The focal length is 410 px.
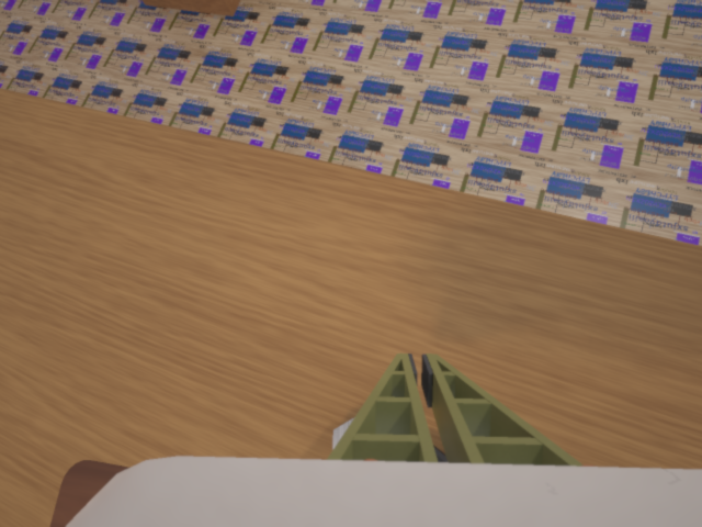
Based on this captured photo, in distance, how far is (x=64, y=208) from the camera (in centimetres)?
24.6

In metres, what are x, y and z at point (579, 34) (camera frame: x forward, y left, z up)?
(1.050, -0.594, 0.593)

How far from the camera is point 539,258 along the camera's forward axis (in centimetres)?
17.9

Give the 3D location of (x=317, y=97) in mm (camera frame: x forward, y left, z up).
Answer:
(1172, 94, 476)

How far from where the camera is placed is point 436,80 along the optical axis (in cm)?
110.4

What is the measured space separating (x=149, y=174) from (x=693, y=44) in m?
1.295

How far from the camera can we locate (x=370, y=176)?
0.683 feet

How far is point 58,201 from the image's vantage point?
248mm

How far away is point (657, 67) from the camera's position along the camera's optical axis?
982 millimetres

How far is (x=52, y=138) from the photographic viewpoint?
0.264 metres

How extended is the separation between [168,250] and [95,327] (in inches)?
2.15

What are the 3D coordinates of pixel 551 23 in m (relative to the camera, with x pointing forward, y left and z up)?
(1.077, -0.533, 0.637)

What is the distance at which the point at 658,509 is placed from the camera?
50 millimetres

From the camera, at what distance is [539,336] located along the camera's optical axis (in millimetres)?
171

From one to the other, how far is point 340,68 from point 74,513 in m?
1.204
